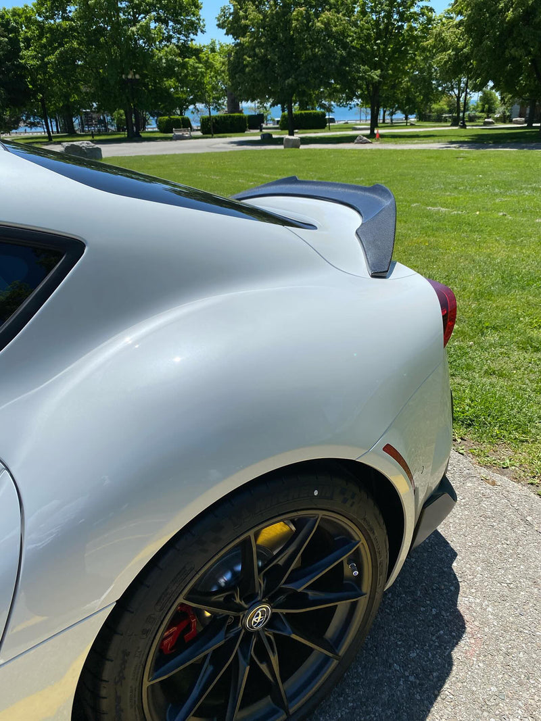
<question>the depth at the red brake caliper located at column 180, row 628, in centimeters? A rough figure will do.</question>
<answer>140 centimeters</answer>
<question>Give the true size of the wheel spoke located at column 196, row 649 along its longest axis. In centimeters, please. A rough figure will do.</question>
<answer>21 centimeters</answer>
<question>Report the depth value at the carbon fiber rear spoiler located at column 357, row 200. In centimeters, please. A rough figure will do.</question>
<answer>209 centimeters</answer>
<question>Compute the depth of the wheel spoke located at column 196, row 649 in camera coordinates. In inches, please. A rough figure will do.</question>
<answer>54 inches</answer>
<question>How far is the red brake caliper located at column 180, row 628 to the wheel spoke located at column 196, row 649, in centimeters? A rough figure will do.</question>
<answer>5 centimeters</answer>
